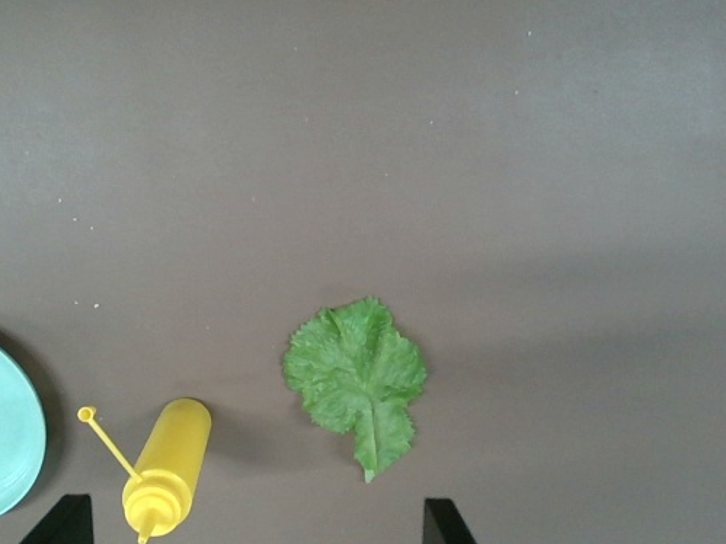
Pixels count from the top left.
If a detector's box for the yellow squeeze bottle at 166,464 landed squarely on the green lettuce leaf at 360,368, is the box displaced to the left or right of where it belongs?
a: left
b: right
b

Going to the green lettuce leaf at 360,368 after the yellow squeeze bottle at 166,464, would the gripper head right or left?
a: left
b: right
b

